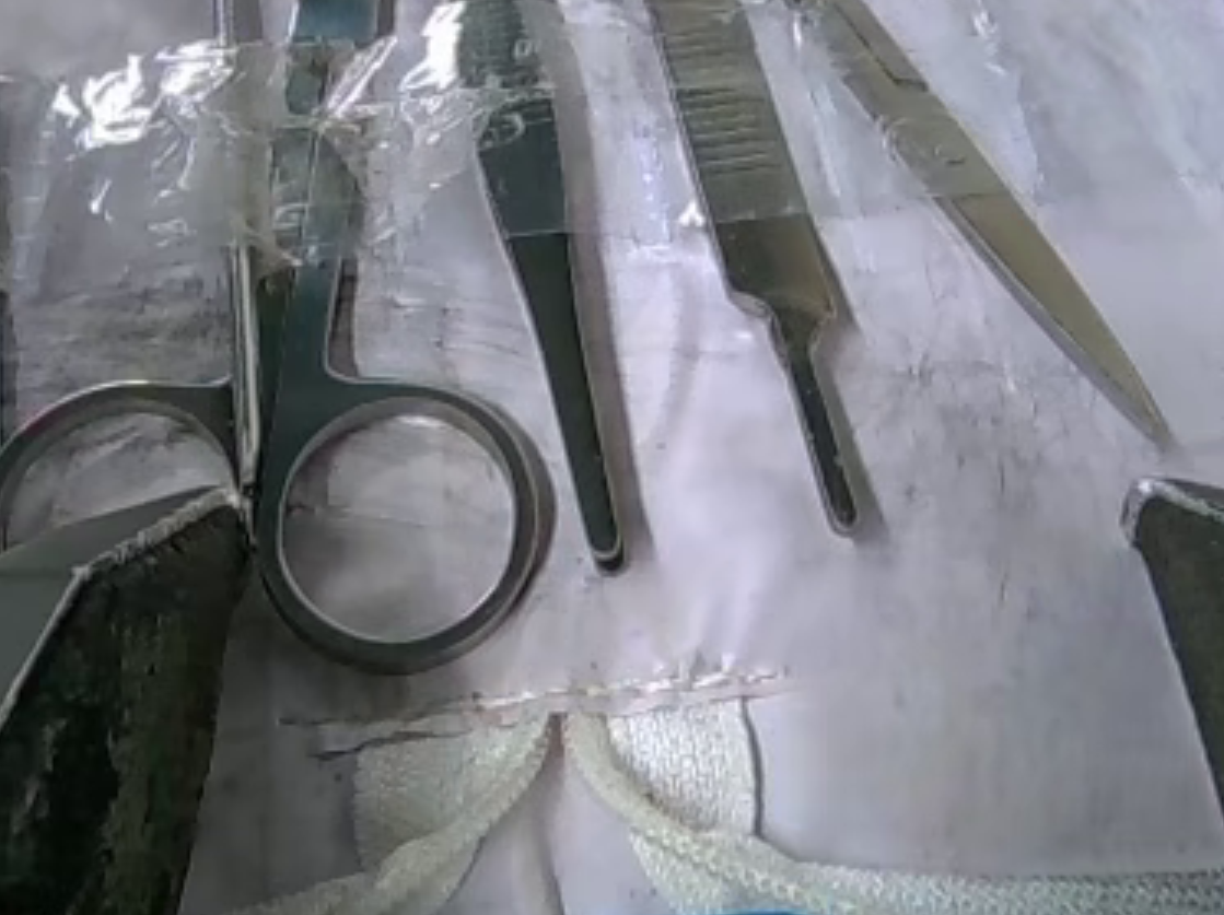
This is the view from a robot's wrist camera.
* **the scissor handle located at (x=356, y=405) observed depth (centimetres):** 11
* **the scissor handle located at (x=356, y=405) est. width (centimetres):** 2
